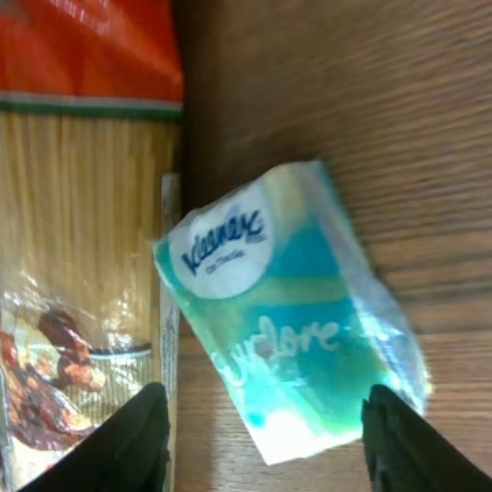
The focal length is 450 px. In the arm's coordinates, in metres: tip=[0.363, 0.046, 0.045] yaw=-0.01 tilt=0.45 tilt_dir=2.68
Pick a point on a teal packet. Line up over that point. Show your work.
Teal packet: at (297, 319)
Going straight down, the gripper lands at: (299, 358)
Error right in the image: about -0.001 m
Error up in the image: about 0.011 m
Image right, in the arm's axes = (cos(yaw), sin(yaw)) = (cos(-0.01), sin(-0.01)) = (1.000, -0.010)
Image up, in the arm's axes = (-sin(yaw), cos(yaw)) = (0.010, 1.000)
Move = error right * image right + error up * image up = -0.001 * (1.000, -0.010) + 0.011 * (0.010, 1.000) = (-0.001, 0.011) m
Goal = tip + move = (0.363, 0.046) + (-0.001, 0.011) = (0.362, 0.057) m
Length of the move = sqrt((-0.001)^2 + 0.011^2) = 0.011 m
Lined up to begin with (within 0.02 m)? 0.011 < 0.02, so yes
